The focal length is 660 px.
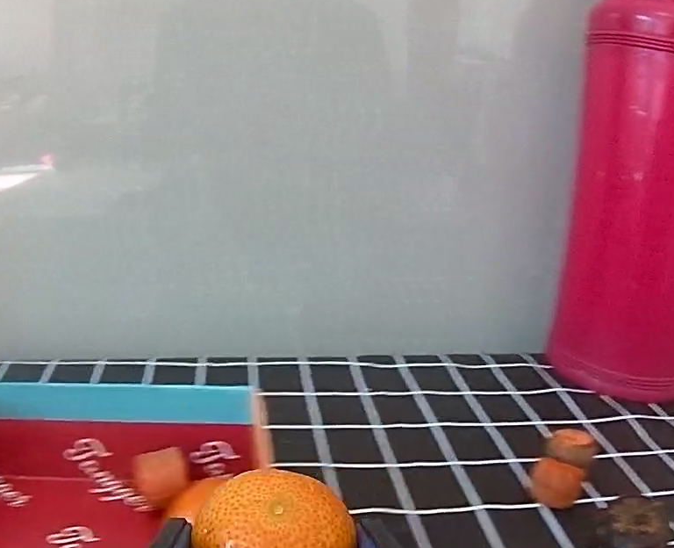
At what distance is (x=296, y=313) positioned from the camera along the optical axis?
54.4 centimetres

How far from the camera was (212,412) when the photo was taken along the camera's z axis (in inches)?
12.65

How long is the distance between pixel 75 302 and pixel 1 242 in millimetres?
82

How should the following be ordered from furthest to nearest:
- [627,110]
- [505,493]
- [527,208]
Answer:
[527,208], [627,110], [505,493]

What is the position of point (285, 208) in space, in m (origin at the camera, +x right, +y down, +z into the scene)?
(-0.040, -0.052, 0.521)

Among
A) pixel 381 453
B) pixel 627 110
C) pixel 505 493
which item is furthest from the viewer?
pixel 627 110

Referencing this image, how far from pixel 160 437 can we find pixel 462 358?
284mm

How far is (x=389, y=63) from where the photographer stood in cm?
50.4

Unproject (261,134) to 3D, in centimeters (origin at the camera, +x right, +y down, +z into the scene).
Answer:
(-5.7, -11.0, 50.4)

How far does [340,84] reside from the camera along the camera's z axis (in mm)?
503

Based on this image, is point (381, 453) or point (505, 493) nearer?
point (505, 493)

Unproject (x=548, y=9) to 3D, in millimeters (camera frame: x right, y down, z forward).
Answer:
(182, -230, 510)

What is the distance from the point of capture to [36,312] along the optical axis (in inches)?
19.94

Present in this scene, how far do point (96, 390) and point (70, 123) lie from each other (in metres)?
0.26

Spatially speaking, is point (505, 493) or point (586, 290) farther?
point (586, 290)

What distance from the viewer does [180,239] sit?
513mm

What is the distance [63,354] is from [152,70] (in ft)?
0.81

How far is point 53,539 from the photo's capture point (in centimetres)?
27.0

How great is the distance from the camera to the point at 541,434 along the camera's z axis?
41.6cm

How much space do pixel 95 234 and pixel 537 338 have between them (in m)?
0.40

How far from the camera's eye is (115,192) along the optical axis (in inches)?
19.51

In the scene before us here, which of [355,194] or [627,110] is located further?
[355,194]

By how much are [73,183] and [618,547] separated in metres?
0.45
